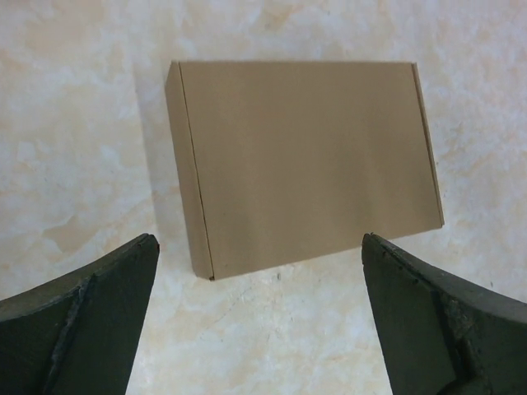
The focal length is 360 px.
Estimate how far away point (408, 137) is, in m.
0.37
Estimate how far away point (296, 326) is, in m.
0.37
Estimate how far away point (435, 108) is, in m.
0.47
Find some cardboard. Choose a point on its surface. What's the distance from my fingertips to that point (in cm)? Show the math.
Where the fingertips would meet: at (258, 244), depth ≈ 14.9 cm
Cardboard: at (302, 136), depth ≈ 32.4 cm
Ahead = object depth − fingertip depth = 32.4 − 14.9 = 17.5 cm
Right of the fingertips ≈ 4.0 cm
Down from the fingertips ≈ -7.5 cm
Distance = √(ahead² + right² + down²) = √(17.5² + 4.0² + (-7.5)²) = 19.5 cm
